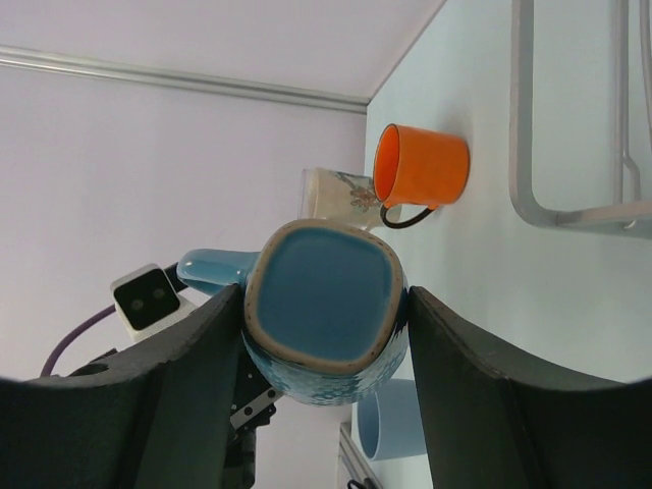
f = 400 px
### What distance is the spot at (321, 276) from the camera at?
Approximately 12.8 cm.

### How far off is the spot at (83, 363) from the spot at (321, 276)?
It comes to 85.1 cm.

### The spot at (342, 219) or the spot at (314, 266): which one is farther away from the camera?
My answer is the spot at (342, 219).

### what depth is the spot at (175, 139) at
83.2 cm.

